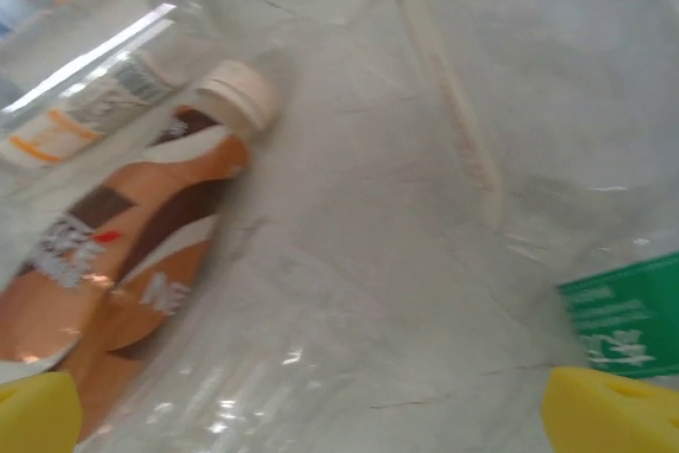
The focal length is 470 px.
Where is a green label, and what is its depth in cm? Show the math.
Location: (627, 311)
Edge pixels: (621, 268), (651, 377)
Apparent size = sqrt((651 - 621)**2 + (377 - 268)**2) = 113 px
Physical size ~ 2.6 cm
Distance = focal length * physical size / apparent size = 470 * 2.6 / 113 = 10.8 cm
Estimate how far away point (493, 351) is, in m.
0.162
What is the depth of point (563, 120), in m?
0.175
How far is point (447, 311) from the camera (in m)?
0.171
